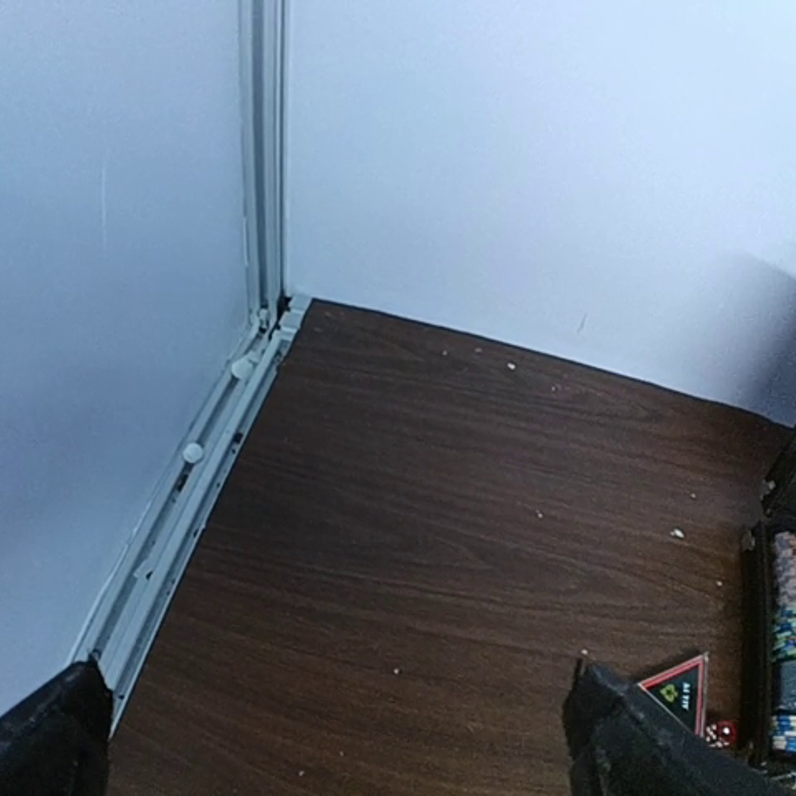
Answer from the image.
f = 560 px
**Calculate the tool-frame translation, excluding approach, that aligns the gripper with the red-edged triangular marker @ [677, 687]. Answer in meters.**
right 0.235 m, down 0.210 m

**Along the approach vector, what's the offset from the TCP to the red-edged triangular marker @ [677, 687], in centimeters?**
13.8 cm

